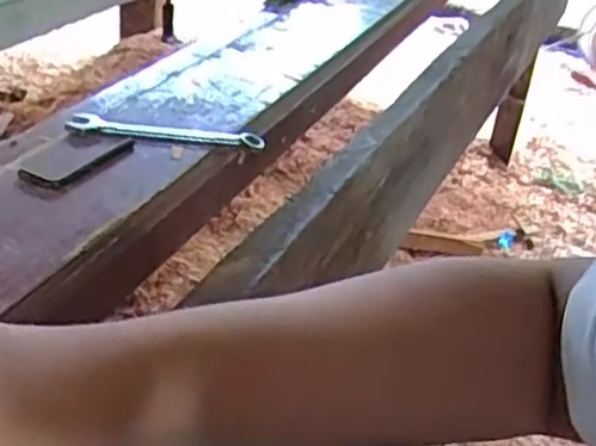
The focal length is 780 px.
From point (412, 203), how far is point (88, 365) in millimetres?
617

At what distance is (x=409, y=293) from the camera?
368 mm

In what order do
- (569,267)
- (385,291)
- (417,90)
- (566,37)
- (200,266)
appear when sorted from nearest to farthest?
(385,291), (569,267), (417,90), (200,266), (566,37)

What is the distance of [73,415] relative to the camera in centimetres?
24.0

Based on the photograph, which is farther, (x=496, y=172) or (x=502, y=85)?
(x=496, y=172)

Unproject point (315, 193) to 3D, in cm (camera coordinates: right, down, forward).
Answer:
(1.3, -2.1, 56.4)

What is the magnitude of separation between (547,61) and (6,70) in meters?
1.417

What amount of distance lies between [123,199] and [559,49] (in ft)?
6.179

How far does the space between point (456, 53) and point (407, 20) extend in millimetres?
65

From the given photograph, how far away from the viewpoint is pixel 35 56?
7.128 ft

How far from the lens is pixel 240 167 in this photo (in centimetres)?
54.2

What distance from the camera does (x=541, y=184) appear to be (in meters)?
1.675

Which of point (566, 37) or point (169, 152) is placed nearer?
point (169, 152)

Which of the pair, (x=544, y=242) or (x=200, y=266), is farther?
(x=544, y=242)

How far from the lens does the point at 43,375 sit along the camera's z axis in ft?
0.781

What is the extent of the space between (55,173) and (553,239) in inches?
48.60

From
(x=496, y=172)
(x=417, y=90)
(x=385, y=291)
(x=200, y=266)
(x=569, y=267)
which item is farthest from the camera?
(x=496, y=172)

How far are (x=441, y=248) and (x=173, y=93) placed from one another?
0.877 meters

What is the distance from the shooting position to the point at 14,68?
2.074m

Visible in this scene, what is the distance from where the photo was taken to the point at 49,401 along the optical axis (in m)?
0.233

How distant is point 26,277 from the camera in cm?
37.5

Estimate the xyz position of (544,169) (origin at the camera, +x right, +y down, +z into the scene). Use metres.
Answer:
(0.534, -0.116, 1.723)

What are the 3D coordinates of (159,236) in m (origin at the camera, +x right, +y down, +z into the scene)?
(-0.081, 0.008, 0.453)
